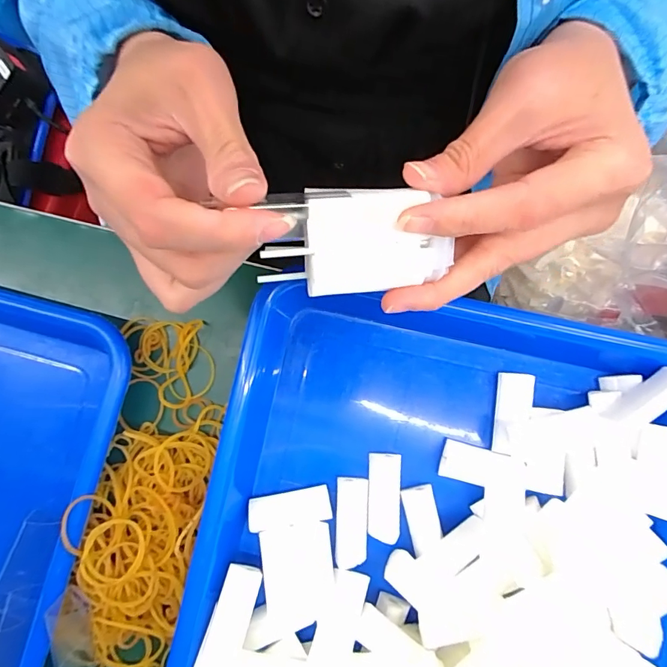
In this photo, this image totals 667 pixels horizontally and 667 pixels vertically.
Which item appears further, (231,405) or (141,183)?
(231,405)

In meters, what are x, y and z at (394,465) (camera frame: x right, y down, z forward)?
(0.035, 0.075, 0.236)

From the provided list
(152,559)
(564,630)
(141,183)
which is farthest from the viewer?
(152,559)

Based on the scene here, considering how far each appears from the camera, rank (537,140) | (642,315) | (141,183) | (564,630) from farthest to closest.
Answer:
1. (642,315)
2. (564,630)
3. (537,140)
4. (141,183)

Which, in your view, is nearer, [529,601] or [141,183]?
[141,183]

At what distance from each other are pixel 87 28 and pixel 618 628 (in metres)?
0.376

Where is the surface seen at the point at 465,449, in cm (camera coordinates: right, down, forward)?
(7.3, 6.5, 23.2)

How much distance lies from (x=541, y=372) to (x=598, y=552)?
0.320 ft

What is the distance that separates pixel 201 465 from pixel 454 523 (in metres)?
0.149

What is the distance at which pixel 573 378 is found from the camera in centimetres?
24.7

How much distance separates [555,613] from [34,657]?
0.275 meters

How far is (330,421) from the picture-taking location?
248 millimetres

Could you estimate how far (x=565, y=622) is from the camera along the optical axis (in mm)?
207

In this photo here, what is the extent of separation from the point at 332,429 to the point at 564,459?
0.127 m

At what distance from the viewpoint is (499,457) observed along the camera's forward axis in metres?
0.228

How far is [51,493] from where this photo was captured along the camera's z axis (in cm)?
25.3

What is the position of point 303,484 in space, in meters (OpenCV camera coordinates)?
(-0.017, 0.089, 0.245)

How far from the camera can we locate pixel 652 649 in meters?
0.195

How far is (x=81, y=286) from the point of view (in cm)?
27.0

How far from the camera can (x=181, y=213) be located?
5.43 inches

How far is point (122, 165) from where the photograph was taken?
0.142m

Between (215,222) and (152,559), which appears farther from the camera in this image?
(152,559)

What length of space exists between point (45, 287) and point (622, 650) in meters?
0.376
